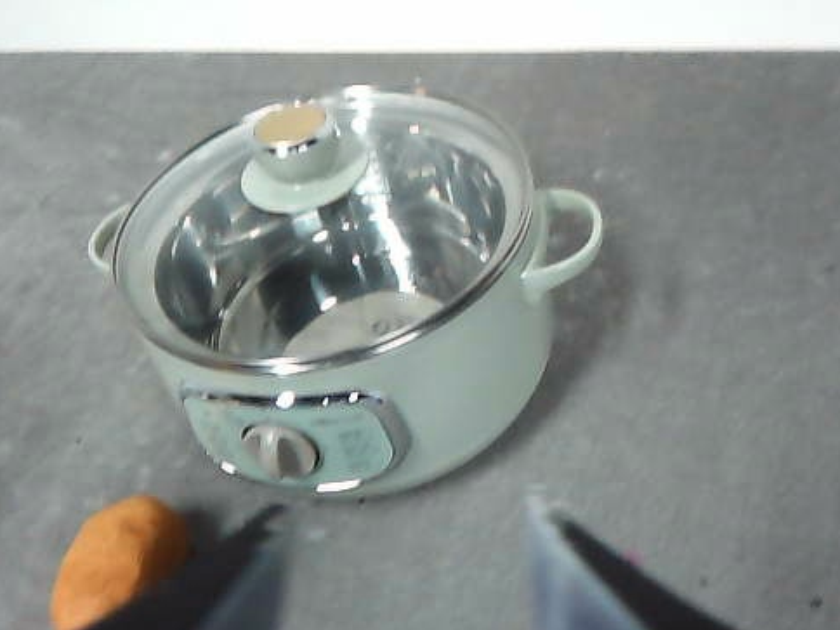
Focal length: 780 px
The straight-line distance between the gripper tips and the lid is 439 mm.
